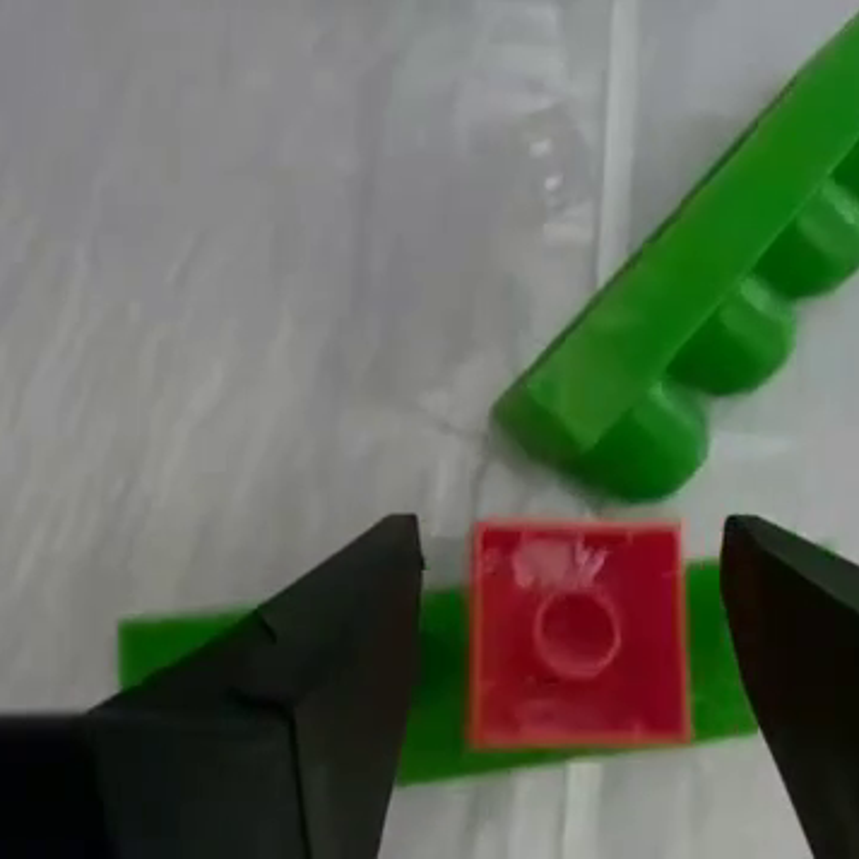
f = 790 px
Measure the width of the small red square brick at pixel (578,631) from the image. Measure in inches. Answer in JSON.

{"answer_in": 1.2}

